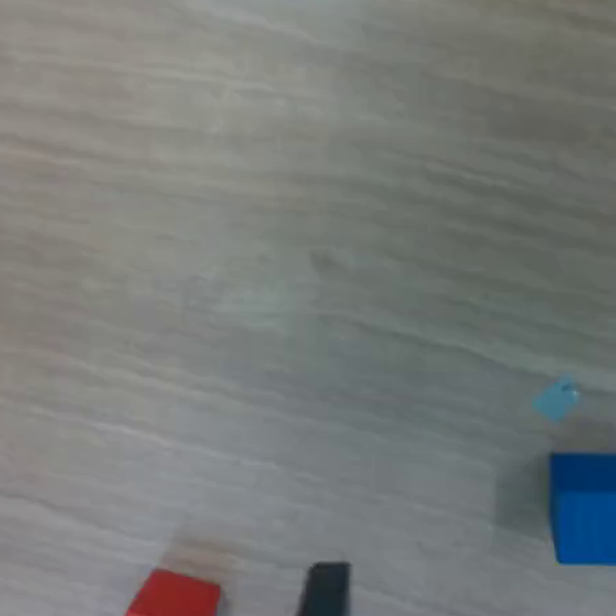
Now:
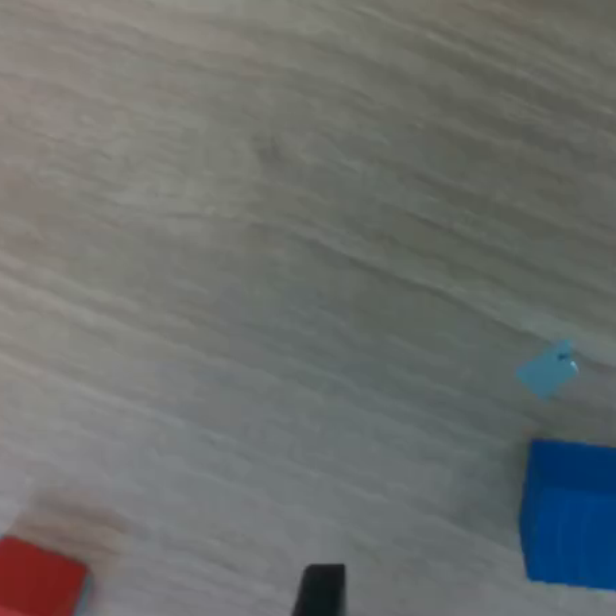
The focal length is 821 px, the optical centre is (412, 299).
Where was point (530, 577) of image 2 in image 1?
[559, 561]
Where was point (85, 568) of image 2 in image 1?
[219, 588]
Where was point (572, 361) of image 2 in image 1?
[573, 391]
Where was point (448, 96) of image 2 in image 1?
[451, 206]
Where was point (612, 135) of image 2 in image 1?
[579, 220]
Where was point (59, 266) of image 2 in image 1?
[177, 363]
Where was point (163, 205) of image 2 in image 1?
[249, 310]
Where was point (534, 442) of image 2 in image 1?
[552, 455]
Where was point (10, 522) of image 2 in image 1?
[158, 558]
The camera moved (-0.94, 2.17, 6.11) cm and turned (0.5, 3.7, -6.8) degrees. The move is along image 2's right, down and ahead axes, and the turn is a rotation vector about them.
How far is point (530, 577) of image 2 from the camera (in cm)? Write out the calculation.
Same point in image 1: (559, 561)
Lens distortion: small
Corrected for the turn = (559, 561) rotated by (-0.5, -3.7, 6.8) degrees = (473, 579)
Disparity in x = 473 - 530 = -57 px
Pixels from centre = 473 - 412 = 61 px
Depth = (focal length × move right - pixels from centre × move ahead) / disparity = (821 × (-0.94) - 61 × 6.11) / (-57) = (-771.74 - 372.71) / (-57) = -1144.45 / (-57) = 20.1 cm
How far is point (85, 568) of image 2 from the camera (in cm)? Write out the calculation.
Same point in image 1: (219, 588)
Lens distortion: small
Corrected for the turn = (219, 588) rotated by (-0.5, -3.7, 6.8) degrees = (127, 573)
Disparity in x = 127 - 85 = 42 px
Pixels from centre = 127 - 412 = -285 px
Depth = (focal length × move right - pixels from centre × move ahead) / disparity = (821 × (-0.94) - (-285) × 6.11) / 42 = (-771.74 - (-1741.35)) / 42 = 969.61 / 42 = 23.1 cm
